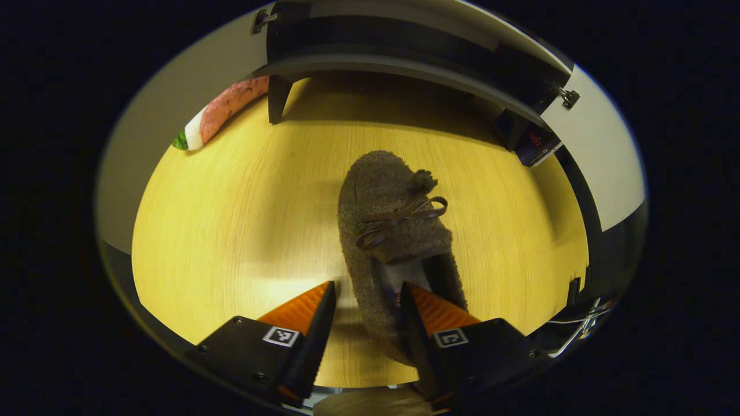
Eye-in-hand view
Question: depth from camera for point (446, 323)
[inches] Just the number.
Answer: 3.3

Question: How much distance lies between point (474, 215) and point (302, 305), point to point (inches)? Just the number.
Answer: 9.2

Question: Looking at this photo, what's the depth of point (327, 171) (inches)? Just the number.
Answer: 8.9

Question: Which is further off, point (474, 215) or point (483, 288)?
Answer: point (474, 215)

Question: Let me know the depth of point (458, 181). [inches] Just the number.
Answer: 9.7

Question: Depth check: which is nearer the camera, point (302, 305) or point (299, 174)?
Answer: point (302, 305)

